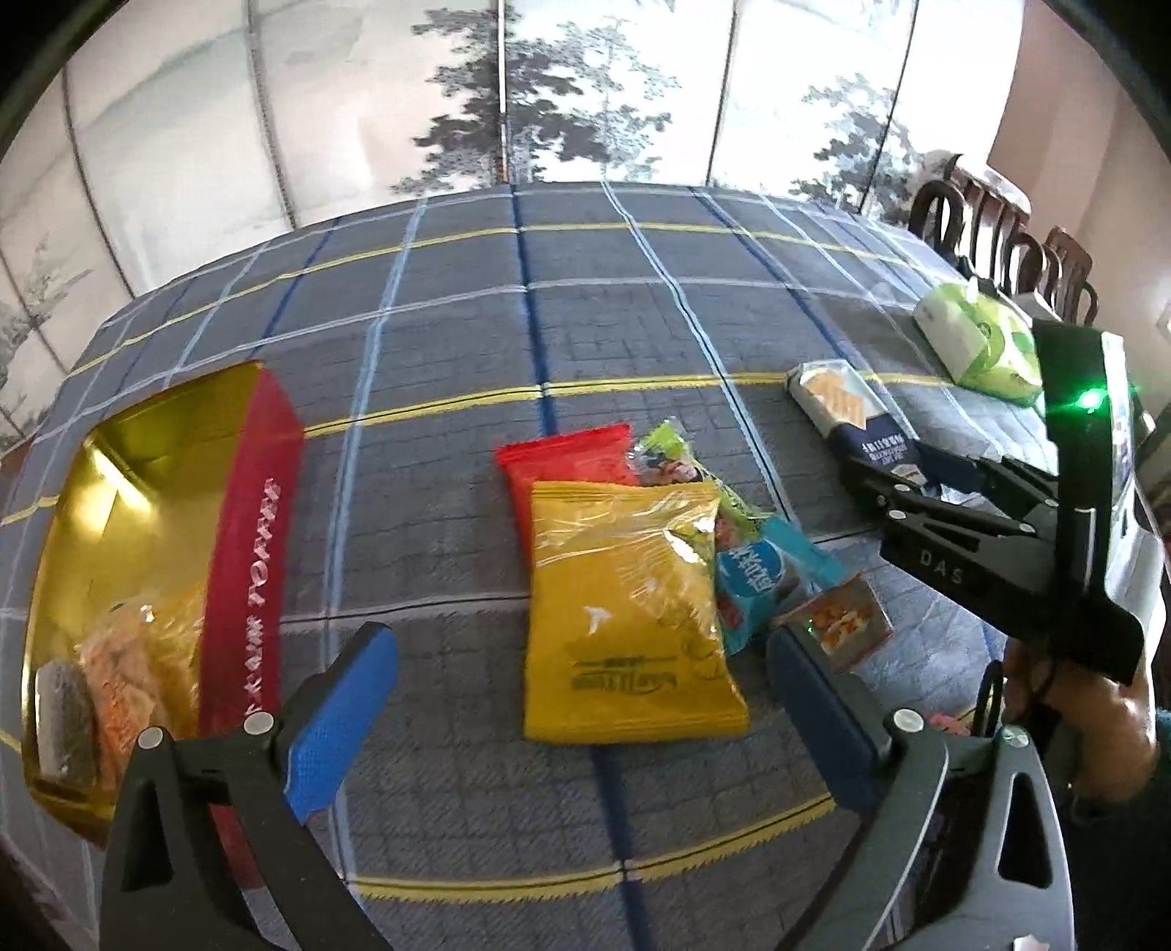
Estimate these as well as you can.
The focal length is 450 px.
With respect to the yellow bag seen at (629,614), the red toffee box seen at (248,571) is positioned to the left in the frame.
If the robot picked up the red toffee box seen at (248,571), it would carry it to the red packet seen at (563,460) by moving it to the right in the frame.
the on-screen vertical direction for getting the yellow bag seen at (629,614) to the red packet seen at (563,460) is up
